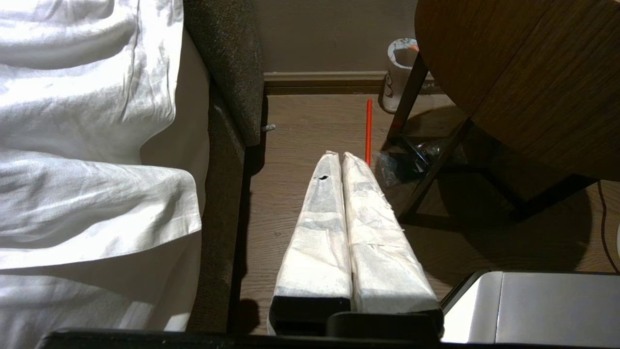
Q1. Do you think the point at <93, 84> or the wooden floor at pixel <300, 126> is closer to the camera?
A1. The point at <93, 84>

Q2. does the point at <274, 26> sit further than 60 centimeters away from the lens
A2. Yep

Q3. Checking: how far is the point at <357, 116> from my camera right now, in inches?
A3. ~36.0 inches

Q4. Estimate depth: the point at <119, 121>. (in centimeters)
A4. ~22.8 centimeters

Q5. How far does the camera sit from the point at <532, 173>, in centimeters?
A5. ~79.9 centimeters

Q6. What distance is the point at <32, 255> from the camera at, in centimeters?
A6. ~18.6 centimeters

